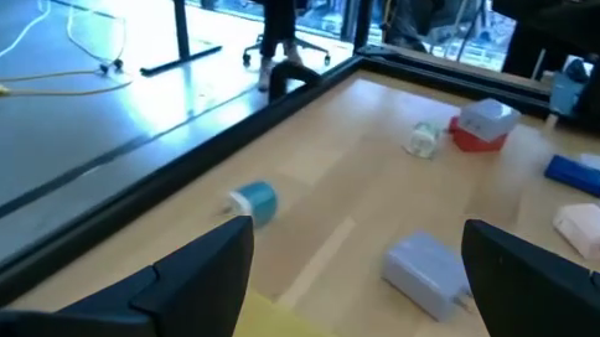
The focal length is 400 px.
| distance from camera to the point at (580, 143) | 1.7 ft |
| estimated 3D distance, the point at (294, 26) to the point at (109, 39) | 5.0 ft |
| the point at (489, 73) z distance from camera | 2.3 ft |
| the point at (50, 100) z distance from camera | 7.4 ft |
| which farther the point at (47, 107) vs the point at (294, 26) | The point at (294, 26) |
| depth to the point at (109, 39) | 10.2 ft |
